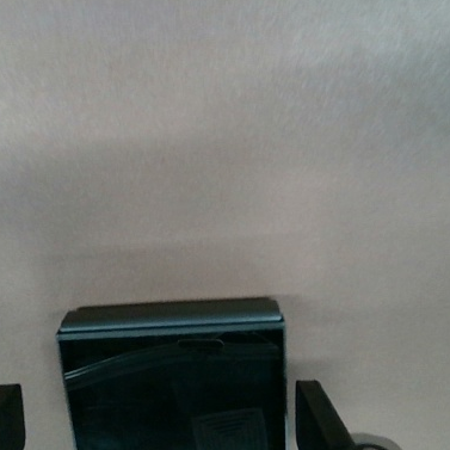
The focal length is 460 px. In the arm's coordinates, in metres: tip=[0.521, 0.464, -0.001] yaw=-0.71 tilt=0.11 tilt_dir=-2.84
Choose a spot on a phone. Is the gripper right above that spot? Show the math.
Phone: pixel (177, 412)
Going straight down, the gripper lands at: (159, 390)
Error right in the image ≈ 0.007 m
Error up in the image ≈ 0.001 m
Image right, in the arm's axes = (cos(yaw), sin(yaw)) = (cos(-0.71), sin(-0.71)) = (0.758, -0.652)
Image up, in the arm's axes = (-sin(yaw), cos(yaw)) = (0.652, 0.758)
Move = error right * image right + error up * image up = 0.007 * (0.758, -0.652) + 0.001 * (0.652, 0.758) = (0.006, -0.004) m
Target = tip + move = (0.521, 0.464) + (0.006, -0.004) = (0.527, 0.460) m
Distance to move = sqrt(0.006^2 + (-0.004)^2) = 0.007 m
Lined up (within 0.02 m)? 0.007 < 0.02, so yes
